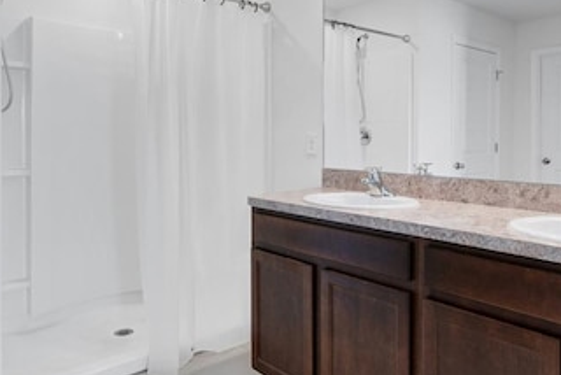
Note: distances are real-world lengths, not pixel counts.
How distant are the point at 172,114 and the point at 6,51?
1.22 metres

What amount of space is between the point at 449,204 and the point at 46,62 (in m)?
2.46

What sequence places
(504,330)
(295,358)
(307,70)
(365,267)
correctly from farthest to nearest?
(307,70), (295,358), (365,267), (504,330)

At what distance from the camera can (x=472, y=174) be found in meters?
2.10

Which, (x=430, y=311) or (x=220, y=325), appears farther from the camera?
(x=220, y=325)

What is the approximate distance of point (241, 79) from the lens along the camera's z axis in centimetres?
279

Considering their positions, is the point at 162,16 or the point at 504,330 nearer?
the point at 504,330

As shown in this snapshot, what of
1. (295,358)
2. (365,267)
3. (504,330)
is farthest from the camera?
(295,358)

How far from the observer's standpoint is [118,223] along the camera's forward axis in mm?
3359

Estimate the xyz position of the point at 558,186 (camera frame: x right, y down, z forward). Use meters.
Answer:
(1.04, -0.01, 1.85)

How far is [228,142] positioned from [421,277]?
149cm

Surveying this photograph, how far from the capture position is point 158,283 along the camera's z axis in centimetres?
251

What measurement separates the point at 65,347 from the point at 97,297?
0.56 metres

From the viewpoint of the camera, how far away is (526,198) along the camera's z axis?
75.9 inches

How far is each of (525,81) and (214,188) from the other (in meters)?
1.63

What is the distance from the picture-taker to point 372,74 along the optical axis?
2446 millimetres

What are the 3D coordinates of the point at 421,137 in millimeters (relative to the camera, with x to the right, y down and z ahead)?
(653, -240, 2270)

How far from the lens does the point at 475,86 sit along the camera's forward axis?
6.84 feet

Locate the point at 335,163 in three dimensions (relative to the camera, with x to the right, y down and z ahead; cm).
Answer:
(30, -14, 266)

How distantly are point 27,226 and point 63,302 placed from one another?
0.53 meters

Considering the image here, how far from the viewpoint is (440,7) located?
7.04 feet

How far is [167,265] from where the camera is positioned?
98.8 inches

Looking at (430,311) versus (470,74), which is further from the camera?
(470,74)
